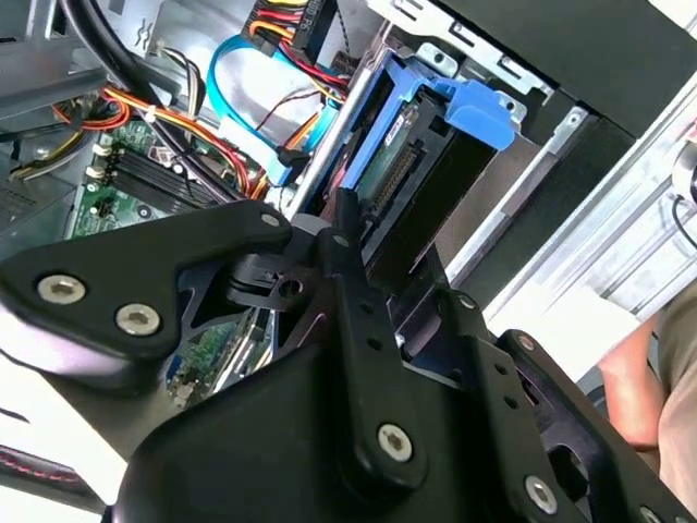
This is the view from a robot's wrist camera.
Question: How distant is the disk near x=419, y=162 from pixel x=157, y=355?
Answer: Close to 9.0 cm.

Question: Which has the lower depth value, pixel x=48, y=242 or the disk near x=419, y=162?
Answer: The disk near x=419, y=162 is nearer.

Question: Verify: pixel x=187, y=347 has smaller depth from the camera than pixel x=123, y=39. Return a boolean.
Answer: false

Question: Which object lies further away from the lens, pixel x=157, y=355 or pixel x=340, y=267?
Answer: Pixel x=340, y=267 sits farther back.

